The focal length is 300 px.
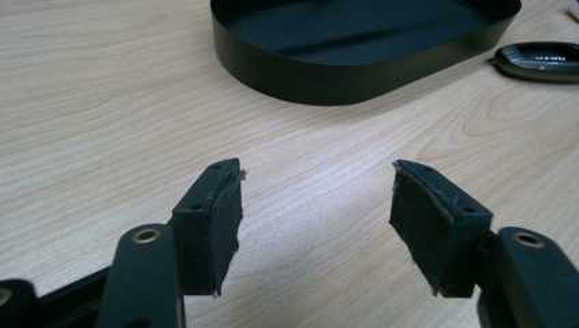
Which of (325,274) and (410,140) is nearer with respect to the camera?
(325,274)

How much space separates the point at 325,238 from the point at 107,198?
102mm

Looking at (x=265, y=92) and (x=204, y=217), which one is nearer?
(x=204, y=217)

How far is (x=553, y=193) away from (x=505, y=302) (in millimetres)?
149

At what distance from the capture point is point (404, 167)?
0.306ft

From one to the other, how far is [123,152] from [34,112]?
6.2cm

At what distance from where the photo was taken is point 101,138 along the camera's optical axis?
0.517ft

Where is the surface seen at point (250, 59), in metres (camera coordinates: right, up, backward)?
(-0.024, 0.064, -0.181)

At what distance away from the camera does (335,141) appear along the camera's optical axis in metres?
0.17

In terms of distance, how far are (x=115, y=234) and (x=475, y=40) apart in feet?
0.92

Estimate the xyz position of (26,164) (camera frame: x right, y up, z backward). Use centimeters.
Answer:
(-12.8, 0.0, -14.3)

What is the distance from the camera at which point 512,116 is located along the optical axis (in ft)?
0.68

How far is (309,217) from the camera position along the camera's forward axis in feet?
0.46

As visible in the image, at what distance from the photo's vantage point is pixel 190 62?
20.9 cm

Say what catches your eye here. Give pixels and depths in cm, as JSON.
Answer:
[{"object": "tray wall", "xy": [355, 69], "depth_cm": 17.6}]

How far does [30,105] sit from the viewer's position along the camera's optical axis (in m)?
0.17

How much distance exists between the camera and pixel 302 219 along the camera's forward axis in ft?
0.46

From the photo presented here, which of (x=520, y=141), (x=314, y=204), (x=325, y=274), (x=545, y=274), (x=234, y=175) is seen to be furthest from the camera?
(x=520, y=141)
